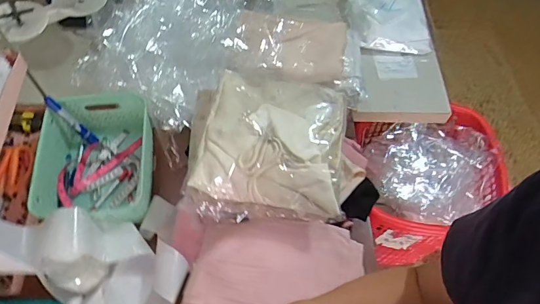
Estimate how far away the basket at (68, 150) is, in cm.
78.7
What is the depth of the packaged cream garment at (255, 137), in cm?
68.5
